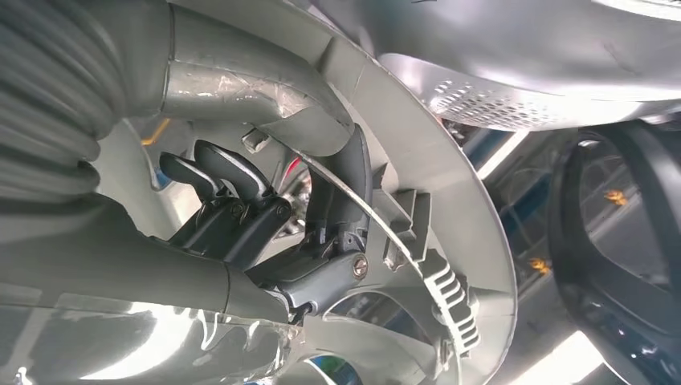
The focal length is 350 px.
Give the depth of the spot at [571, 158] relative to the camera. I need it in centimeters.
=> 28.0 cm
